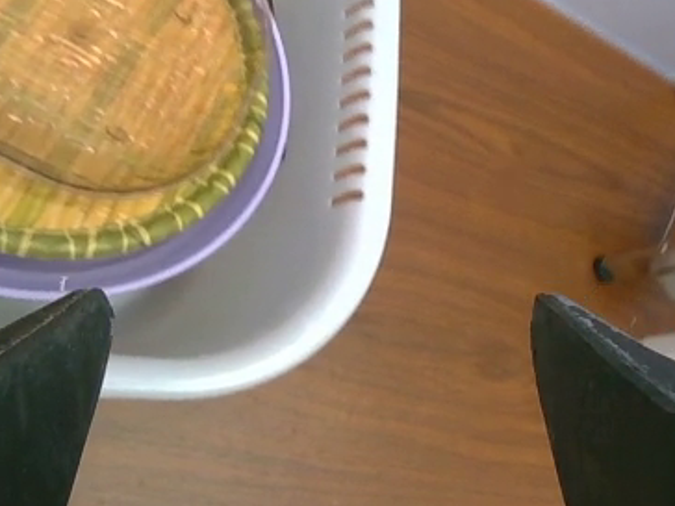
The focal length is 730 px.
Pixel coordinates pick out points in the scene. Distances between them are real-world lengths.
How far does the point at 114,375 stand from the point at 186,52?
146 millimetres

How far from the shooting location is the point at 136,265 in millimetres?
272

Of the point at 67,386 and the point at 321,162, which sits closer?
the point at 67,386

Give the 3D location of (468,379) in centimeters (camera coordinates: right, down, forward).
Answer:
(9.1, 8.7, 50.9)

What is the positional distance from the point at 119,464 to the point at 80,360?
0.263 m

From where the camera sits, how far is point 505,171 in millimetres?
565

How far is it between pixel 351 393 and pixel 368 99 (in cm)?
21.1

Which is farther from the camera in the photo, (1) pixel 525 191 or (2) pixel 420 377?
(1) pixel 525 191

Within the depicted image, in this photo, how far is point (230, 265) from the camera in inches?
14.08

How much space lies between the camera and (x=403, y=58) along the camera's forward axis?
0.528 meters

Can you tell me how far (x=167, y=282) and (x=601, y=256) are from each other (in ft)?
1.260

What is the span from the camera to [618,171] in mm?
645

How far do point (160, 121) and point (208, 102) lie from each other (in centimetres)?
2.3

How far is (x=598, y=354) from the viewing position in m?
0.110

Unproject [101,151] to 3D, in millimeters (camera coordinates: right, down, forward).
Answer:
(-93, -40, 284)

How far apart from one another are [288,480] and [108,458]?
104 mm

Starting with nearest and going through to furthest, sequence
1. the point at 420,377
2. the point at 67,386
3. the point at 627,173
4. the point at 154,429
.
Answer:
the point at 67,386, the point at 154,429, the point at 420,377, the point at 627,173

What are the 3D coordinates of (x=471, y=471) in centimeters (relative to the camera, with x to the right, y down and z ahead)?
(9.0, 14.6, 49.6)

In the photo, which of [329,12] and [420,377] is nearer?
[329,12]

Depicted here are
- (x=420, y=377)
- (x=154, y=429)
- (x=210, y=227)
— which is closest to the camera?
(x=210, y=227)

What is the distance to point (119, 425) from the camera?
0.379 metres

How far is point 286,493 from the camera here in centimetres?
42.2

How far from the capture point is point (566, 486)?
0.417ft
